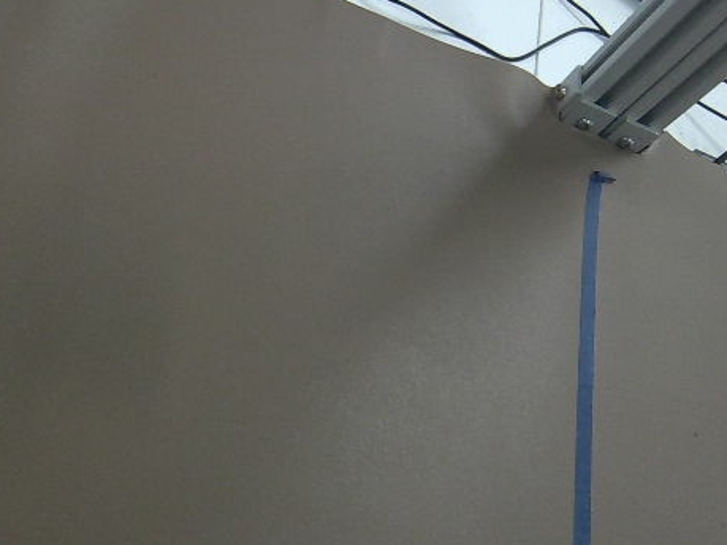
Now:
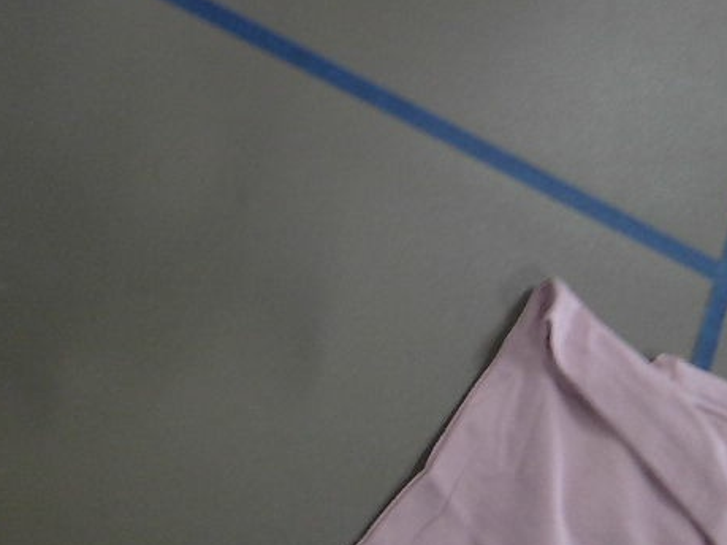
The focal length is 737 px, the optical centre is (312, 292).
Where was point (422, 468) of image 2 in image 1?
out of view
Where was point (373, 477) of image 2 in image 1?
out of view
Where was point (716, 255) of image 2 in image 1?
out of view
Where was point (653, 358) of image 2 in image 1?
out of view
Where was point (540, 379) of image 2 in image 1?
out of view
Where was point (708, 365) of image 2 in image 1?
out of view
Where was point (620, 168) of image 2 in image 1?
out of view
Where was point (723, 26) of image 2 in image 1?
[517, 515]
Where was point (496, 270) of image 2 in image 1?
out of view
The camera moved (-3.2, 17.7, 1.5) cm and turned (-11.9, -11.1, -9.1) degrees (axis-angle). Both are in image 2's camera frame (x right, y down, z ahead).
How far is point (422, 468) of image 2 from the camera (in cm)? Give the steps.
Same point in image 1: out of view, so can't triangulate
Depth: about 27.3 cm
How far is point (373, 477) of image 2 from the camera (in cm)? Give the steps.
Same point in image 1: out of view, so can't triangulate
Depth: about 26.9 cm
